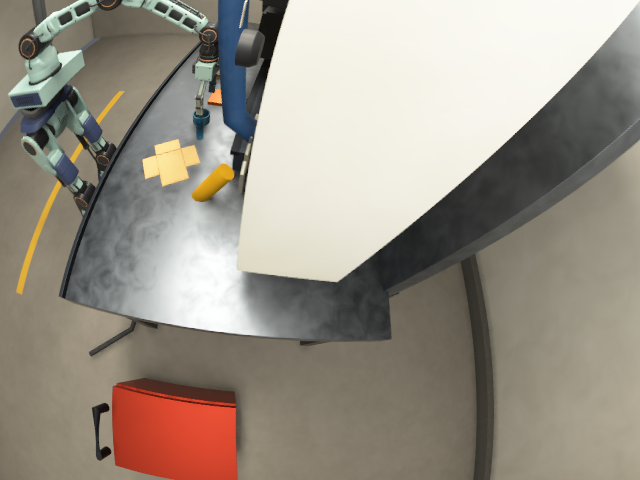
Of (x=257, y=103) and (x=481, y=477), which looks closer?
(x=257, y=103)

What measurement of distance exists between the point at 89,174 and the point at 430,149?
2.128m

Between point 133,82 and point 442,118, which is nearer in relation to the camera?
point 442,118

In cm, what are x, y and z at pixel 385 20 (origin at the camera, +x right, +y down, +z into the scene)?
(4.4, -14.6, 12.6)

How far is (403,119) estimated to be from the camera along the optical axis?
20.5 cm

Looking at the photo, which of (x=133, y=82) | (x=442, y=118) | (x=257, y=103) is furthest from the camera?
(x=133, y=82)

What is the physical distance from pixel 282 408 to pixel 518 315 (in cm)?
175.4

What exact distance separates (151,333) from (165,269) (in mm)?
843

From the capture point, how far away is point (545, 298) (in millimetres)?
1302

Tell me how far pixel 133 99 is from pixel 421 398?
3388mm

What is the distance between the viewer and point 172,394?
30.69 inches

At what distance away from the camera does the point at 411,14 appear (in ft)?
0.390

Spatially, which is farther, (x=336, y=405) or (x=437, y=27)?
(x=336, y=405)

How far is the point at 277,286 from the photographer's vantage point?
681mm

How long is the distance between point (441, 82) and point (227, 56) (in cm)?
42.6

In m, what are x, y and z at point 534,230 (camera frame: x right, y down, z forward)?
(1.595, -0.071, 1.473)

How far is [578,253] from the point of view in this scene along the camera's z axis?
3.592 feet

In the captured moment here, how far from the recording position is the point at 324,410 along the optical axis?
1.248 metres

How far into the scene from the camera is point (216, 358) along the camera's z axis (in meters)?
1.199

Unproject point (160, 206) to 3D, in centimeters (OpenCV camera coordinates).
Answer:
(-46.7, -9.8, 65.8)

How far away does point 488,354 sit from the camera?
1628 mm

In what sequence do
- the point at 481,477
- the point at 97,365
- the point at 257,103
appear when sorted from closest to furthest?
the point at 257,103 < the point at 97,365 < the point at 481,477

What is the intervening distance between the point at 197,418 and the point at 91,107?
8.728 ft
